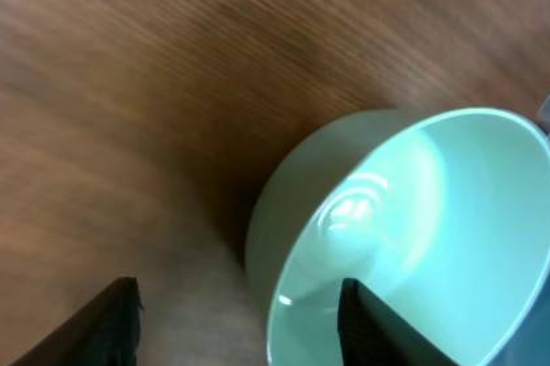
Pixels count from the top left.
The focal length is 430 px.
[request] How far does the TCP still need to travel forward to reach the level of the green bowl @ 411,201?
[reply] 3.5 inches more.
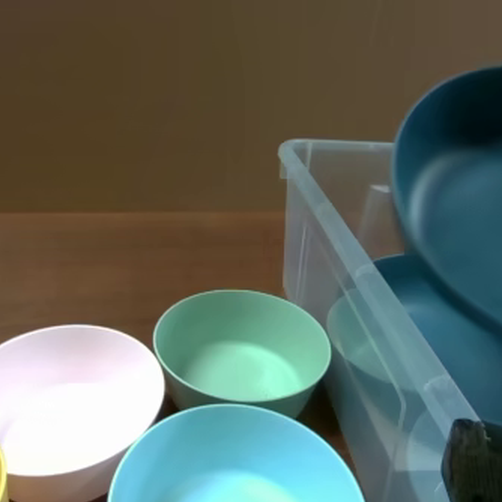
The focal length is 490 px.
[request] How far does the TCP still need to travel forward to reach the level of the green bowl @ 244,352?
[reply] 9.6 inches more.
